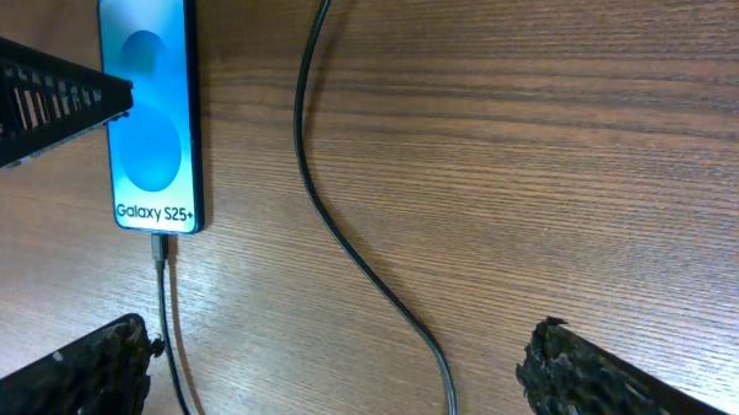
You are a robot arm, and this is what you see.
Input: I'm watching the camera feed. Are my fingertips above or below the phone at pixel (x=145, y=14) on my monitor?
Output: below
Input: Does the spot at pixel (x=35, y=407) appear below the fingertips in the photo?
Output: yes
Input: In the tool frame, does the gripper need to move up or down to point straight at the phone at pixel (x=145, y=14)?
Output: up
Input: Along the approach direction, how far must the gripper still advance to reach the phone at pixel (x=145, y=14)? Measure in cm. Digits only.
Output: 20.9
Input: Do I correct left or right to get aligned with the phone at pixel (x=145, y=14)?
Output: left
